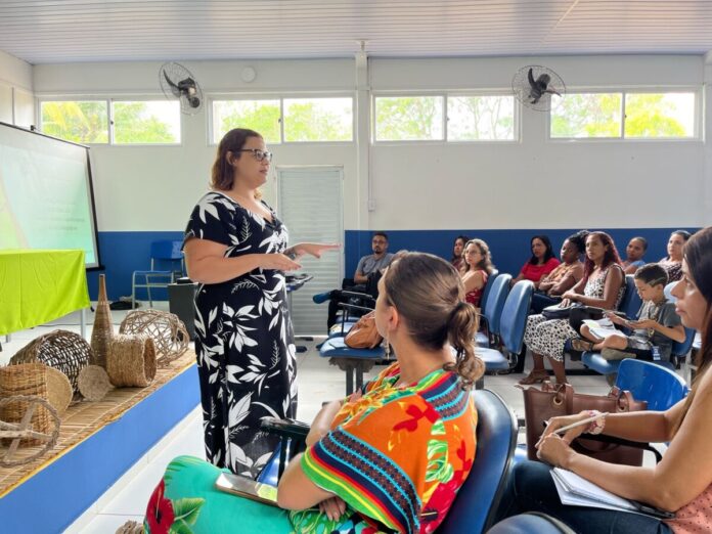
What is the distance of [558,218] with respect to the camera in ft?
24.1

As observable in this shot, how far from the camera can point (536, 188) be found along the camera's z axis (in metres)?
7.34

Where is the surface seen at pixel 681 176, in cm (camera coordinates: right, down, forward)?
(428, -119, 731)

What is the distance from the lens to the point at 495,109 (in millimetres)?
7398

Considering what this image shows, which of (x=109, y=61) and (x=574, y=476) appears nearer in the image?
(x=574, y=476)

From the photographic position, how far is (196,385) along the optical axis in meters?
3.53

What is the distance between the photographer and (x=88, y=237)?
20.2 feet

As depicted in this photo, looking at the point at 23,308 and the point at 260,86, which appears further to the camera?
the point at 260,86

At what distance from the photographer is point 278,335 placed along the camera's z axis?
1.88 metres

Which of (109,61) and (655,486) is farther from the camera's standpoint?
(109,61)

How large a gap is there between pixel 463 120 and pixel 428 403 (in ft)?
22.5

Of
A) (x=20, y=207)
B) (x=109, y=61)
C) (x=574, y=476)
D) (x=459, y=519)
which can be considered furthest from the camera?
(x=109, y=61)

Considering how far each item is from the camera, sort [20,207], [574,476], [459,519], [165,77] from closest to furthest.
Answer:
[459,519] → [574,476] → [20,207] → [165,77]

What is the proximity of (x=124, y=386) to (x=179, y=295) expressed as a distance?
96.3 inches

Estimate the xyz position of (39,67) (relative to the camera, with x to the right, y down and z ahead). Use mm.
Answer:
(-4298, -2715, 7547)

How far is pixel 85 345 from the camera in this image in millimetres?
2805

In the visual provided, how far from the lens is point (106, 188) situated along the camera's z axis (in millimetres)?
7617

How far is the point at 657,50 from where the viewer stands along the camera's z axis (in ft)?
23.2

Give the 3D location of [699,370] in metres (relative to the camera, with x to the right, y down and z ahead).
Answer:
(0.78, 0.23, 1.26)

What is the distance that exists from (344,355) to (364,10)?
414 cm

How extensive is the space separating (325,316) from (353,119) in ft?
8.67

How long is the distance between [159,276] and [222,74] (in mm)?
2866

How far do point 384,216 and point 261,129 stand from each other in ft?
6.71
